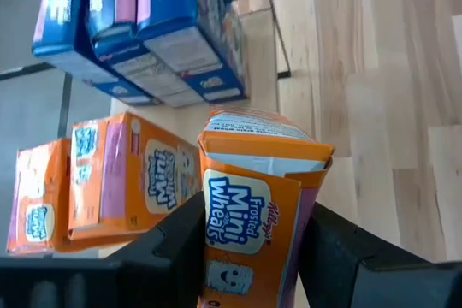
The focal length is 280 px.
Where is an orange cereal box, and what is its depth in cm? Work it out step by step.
Pixel: (38, 222)
Endpoints: (51, 142), (73, 251)
Size in pixels = sqrt((73 - 51)^2 + (251 - 142)^2) = 111 px
Real size: about 7.2 cm
Distance from the camera = focal length * real size / size in pixels = 280 * 7.2 / 111 = 18.2 cm
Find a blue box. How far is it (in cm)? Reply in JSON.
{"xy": [191, 31], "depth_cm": 16.6}
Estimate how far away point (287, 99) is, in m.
0.410
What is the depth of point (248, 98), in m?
0.267
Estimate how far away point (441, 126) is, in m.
0.335
